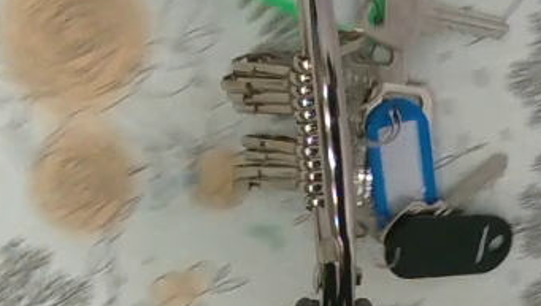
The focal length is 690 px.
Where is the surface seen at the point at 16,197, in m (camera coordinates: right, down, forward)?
(-0.072, 0.013, 0.203)

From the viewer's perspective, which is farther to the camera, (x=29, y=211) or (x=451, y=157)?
(x=451, y=157)

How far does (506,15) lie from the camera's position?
224mm

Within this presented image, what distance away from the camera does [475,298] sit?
0.232 meters

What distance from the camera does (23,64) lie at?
0.656 feet

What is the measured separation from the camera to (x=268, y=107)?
0.687 feet

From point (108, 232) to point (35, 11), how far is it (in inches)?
2.54

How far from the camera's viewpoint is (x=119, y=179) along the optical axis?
0.679 ft

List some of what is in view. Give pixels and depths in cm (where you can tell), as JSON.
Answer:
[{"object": "keys", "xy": [406, 8], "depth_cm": 21.8}, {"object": "keyring", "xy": [305, 0]}]

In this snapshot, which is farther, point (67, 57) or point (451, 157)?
point (451, 157)

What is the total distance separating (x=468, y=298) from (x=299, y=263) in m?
0.063

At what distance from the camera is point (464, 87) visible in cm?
22.4

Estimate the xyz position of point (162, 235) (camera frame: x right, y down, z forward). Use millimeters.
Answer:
(-32, 25, 211)

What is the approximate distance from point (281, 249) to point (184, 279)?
0.032 meters

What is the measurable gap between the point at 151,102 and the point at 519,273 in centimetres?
13.8

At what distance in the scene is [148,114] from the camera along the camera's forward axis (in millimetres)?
207

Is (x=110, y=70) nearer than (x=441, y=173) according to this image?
Yes

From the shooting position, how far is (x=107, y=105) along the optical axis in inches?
8.06
